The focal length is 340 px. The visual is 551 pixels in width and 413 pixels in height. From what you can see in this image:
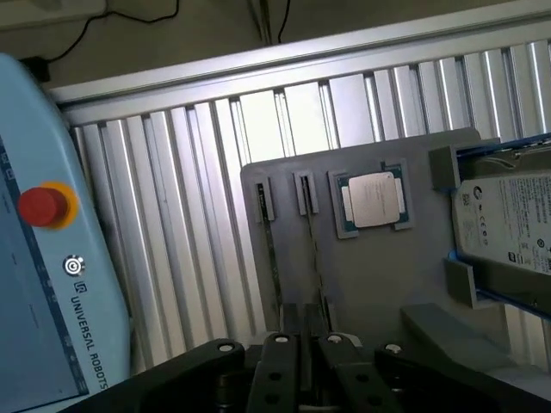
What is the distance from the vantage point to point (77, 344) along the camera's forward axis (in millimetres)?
269

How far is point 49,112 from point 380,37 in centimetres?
27.8

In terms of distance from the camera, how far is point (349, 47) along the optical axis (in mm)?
292

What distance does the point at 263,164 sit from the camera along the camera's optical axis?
0.964 feet

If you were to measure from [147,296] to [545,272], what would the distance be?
0.295m

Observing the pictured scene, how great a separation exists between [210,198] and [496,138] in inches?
9.76

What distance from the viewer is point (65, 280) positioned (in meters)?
0.265

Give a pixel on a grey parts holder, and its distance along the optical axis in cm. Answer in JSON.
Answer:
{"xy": [370, 284], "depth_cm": 29.4}

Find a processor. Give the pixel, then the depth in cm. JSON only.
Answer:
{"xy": [374, 200], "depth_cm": 27.8}

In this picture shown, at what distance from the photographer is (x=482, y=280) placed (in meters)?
0.257

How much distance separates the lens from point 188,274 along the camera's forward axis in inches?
11.89

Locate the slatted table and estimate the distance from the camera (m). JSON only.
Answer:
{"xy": [198, 214], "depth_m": 0.302}

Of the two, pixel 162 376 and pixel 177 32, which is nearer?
pixel 162 376

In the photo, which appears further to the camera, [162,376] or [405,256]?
[405,256]

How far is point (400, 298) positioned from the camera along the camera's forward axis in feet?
0.964

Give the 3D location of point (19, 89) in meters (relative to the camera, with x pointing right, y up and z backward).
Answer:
(-0.193, 0.091, -0.253)

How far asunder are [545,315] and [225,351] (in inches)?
8.09

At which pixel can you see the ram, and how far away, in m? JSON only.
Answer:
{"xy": [315, 258], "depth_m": 0.292}

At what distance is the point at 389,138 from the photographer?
0.297 m

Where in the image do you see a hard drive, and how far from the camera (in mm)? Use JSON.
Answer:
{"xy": [508, 229], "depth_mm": 219}

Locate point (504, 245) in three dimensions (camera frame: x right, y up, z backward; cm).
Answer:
(15.4, -2.4, -22.4)

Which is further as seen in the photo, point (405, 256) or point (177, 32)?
point (177, 32)
